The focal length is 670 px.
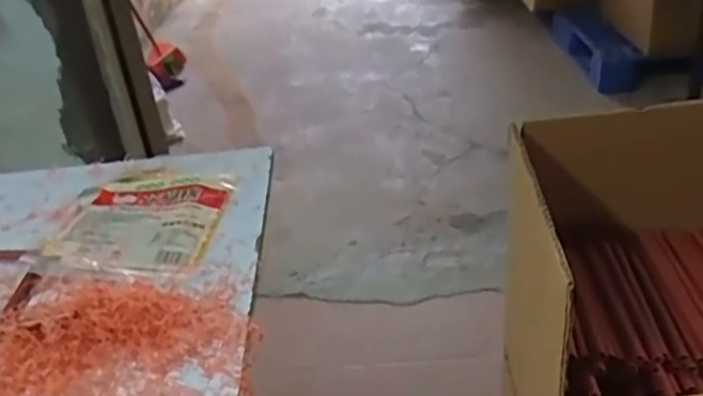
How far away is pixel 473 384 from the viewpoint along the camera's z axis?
4.712 feet

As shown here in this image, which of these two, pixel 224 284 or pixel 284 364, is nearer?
pixel 224 284

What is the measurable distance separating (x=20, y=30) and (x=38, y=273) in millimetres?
1002

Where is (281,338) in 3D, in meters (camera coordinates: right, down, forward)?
(-0.168, 0.336, 1.603)

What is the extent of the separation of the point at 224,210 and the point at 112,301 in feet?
0.620

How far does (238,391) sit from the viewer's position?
0.501 m

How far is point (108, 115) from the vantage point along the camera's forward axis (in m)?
1.580

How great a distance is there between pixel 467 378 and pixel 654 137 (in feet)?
2.902

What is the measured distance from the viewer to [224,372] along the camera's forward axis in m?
0.512

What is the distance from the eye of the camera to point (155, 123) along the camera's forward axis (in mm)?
1688

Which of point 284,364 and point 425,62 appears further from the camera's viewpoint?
point 425,62

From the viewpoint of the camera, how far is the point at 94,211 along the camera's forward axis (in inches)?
28.16

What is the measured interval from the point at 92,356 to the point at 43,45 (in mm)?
1120

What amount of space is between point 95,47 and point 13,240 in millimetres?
936

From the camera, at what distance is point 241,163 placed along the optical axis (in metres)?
0.800

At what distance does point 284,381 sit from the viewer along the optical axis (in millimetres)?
1485

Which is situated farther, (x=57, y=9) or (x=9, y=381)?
(x=57, y=9)

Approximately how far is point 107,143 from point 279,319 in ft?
1.951

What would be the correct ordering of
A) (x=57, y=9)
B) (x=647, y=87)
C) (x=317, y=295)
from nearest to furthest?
(x=57, y=9)
(x=317, y=295)
(x=647, y=87)

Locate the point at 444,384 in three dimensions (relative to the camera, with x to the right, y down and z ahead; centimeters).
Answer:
(20.2, 40.4, 144.9)

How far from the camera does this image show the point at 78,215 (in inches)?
28.66

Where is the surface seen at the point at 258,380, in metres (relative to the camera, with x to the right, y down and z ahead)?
(-0.207, 0.404, 1.483)

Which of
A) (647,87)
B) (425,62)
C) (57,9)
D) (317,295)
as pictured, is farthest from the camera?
(425,62)
